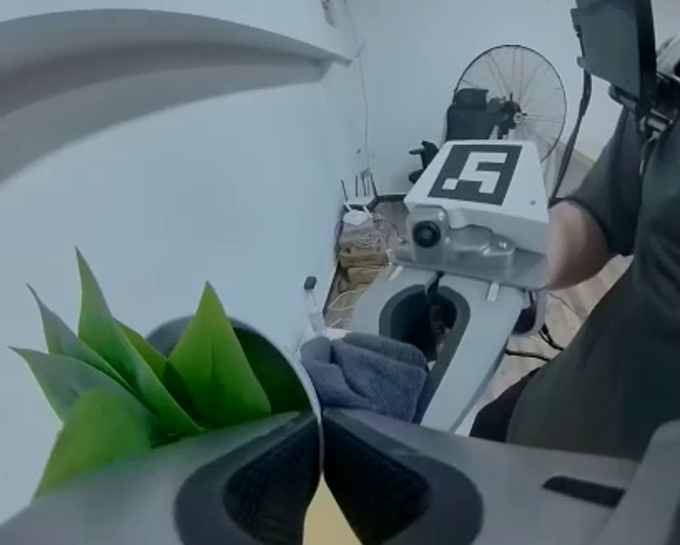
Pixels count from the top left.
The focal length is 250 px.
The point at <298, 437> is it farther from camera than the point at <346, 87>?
No
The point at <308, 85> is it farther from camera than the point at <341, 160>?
No
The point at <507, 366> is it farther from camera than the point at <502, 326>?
Yes
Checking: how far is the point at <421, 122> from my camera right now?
~213 cm
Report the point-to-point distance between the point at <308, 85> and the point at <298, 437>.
~172 cm
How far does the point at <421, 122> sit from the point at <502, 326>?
~255 cm
